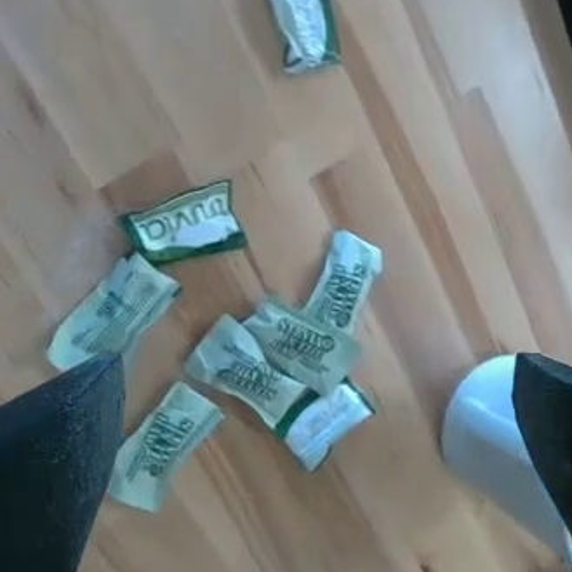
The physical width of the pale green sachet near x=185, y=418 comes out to 0.027 meters.
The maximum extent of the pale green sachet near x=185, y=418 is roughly 0.061 meters.
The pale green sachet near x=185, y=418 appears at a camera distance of 0.267 meters.
